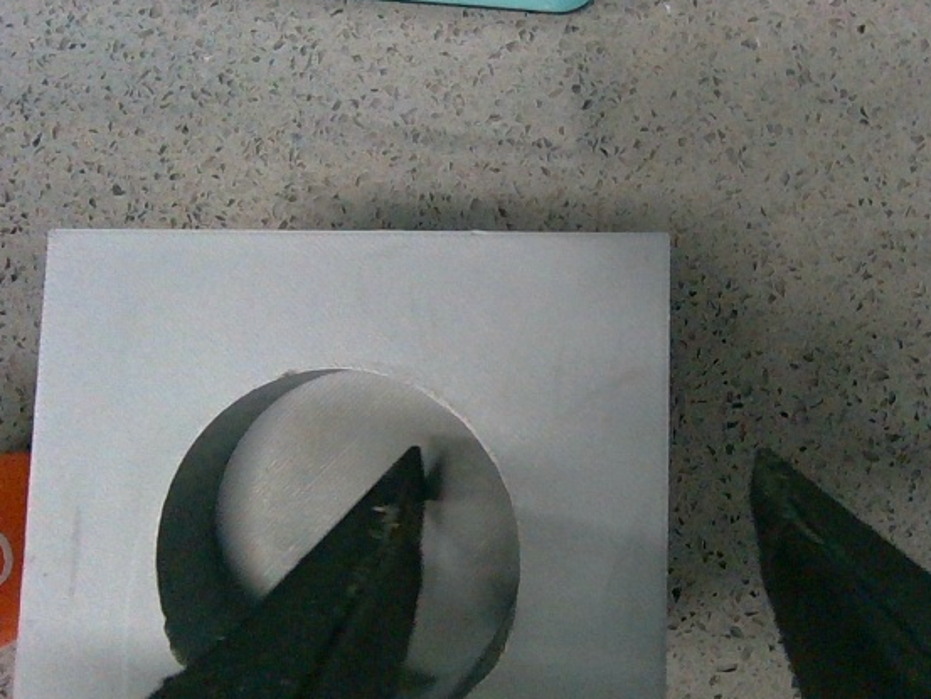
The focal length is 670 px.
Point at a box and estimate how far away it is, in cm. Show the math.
Position in the image: (236, 379)
Endpoints: (32, 471), (665, 471)
Apparent size = 665 - 32 = 633 px
Physical size ≈ 8.8 cm
Depth = focal length · physical size / apparent size = 670 · 8.8 / 633 = 9.3 cm
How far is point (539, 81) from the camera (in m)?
0.173
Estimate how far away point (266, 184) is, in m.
0.175
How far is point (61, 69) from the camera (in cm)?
18.1
